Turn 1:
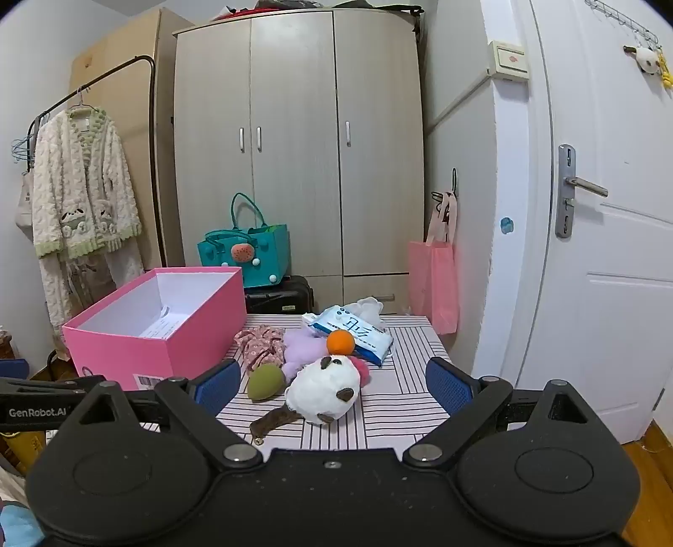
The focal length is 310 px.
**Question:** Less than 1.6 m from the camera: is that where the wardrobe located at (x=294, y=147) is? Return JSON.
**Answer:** {"value": true}

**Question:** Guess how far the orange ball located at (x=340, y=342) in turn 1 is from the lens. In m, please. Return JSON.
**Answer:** {"value_m": 0.419}

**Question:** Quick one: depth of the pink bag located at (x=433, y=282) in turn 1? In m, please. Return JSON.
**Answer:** {"value_m": 0.856}

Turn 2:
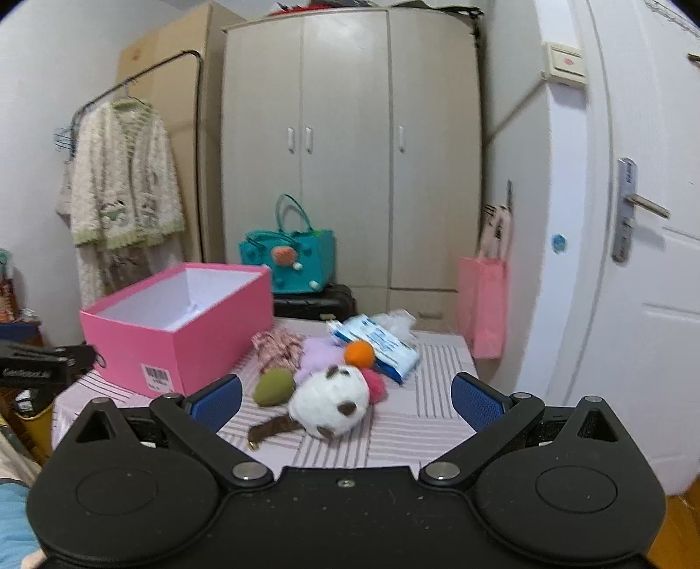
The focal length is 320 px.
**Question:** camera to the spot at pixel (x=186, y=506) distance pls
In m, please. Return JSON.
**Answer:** {"value_m": 0.041}

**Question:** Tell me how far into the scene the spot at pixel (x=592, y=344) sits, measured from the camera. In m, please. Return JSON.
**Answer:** {"value_m": 0.568}

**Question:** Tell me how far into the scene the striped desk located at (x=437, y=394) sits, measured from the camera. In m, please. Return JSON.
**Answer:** {"value_m": 0.406}

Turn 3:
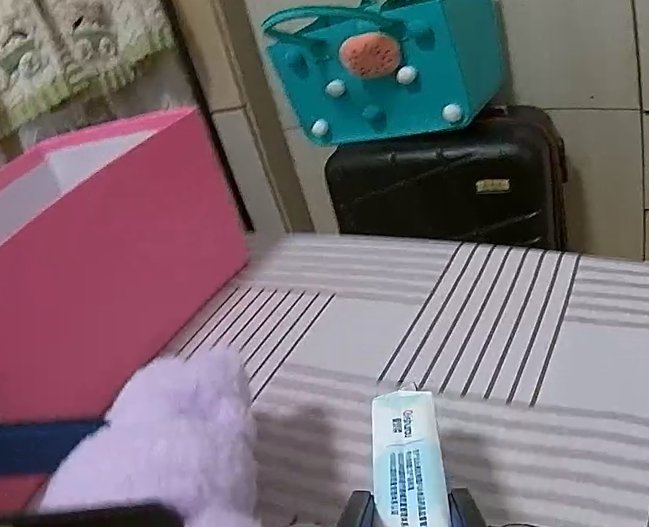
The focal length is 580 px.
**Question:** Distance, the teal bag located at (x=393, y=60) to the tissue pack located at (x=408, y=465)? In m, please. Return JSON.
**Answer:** {"value_m": 0.733}

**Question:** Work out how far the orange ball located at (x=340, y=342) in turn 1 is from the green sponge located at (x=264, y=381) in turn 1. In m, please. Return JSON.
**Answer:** {"value_m": 0.114}

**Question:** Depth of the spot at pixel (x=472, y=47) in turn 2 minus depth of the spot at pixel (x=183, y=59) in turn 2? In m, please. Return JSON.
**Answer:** {"value_m": -0.201}

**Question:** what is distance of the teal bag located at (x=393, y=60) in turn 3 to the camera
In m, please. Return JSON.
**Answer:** {"value_m": 0.788}

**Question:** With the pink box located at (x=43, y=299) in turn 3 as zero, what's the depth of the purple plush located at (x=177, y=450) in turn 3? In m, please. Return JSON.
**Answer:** {"value_m": -0.107}

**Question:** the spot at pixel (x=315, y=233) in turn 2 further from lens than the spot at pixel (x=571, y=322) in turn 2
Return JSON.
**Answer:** {"value": true}

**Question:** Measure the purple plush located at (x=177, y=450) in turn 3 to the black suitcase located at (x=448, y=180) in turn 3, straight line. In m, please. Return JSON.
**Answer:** {"value_m": 0.731}

